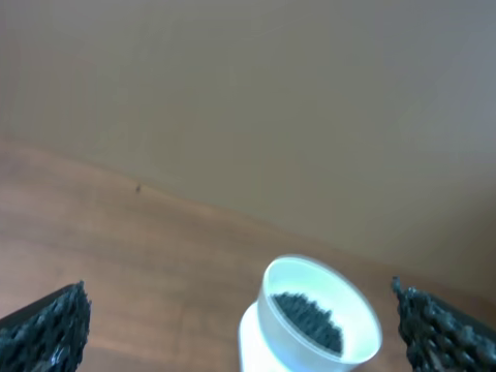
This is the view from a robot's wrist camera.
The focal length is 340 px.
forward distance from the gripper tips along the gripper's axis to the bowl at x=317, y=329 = 255 mm.
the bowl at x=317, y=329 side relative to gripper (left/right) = Right.
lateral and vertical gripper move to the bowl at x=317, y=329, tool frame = 90 mm to the right, 304 mm down.
